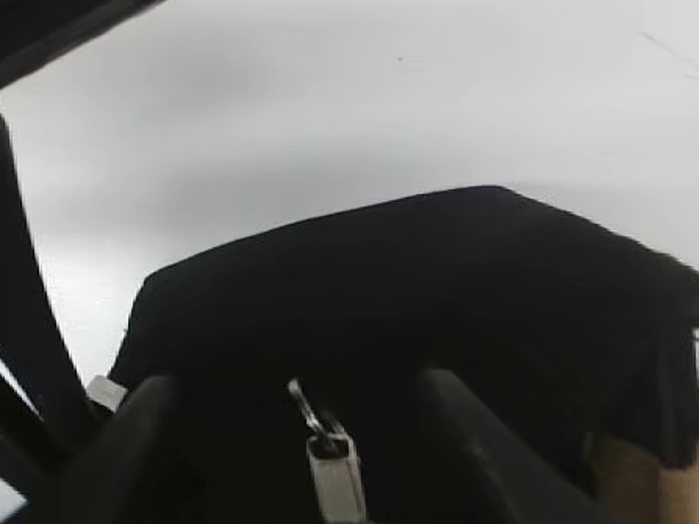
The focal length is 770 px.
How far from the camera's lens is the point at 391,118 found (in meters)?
0.34

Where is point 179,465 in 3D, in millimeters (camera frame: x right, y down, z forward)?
(-25, 30, 111)

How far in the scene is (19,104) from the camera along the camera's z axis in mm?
323

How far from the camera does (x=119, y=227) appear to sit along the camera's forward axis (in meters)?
0.33

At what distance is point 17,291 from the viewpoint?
137mm

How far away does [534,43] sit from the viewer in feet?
1.12

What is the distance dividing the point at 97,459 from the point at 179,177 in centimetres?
25.1

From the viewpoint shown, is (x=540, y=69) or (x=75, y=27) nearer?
(x=75, y=27)

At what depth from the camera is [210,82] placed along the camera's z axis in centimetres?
33.0

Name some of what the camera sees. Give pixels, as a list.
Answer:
- zipper [338,496]

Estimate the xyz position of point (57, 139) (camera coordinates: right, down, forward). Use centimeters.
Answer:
(-12.5, -5.2, 32.4)

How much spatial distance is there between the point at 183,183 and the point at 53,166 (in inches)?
2.18

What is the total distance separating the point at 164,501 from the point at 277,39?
0.869 ft

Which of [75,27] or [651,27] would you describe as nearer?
[75,27]

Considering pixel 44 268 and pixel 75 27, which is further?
pixel 44 268

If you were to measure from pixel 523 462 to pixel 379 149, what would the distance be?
0.26m

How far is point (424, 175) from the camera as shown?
13.35 inches

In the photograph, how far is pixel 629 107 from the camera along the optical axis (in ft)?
1.14
